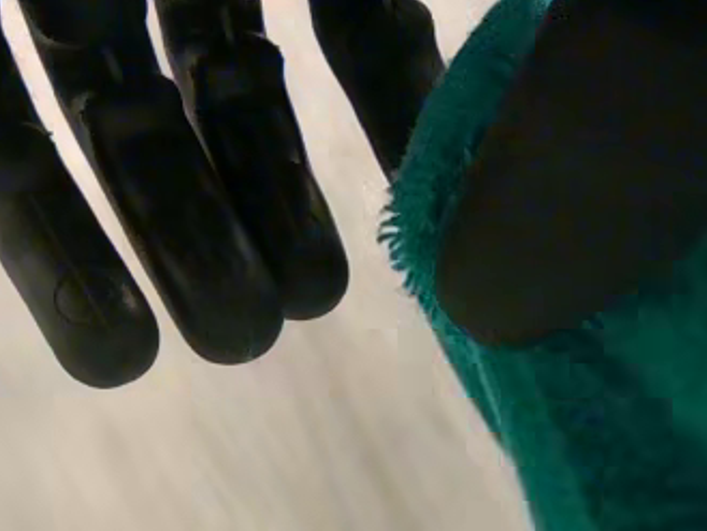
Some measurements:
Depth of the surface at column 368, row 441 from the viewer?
570 millimetres
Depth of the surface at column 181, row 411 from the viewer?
558 millimetres
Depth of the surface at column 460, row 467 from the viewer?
572 millimetres
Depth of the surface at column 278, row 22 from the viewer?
706 millimetres
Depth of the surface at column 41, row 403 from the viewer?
546 millimetres
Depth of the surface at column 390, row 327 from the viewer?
608 millimetres
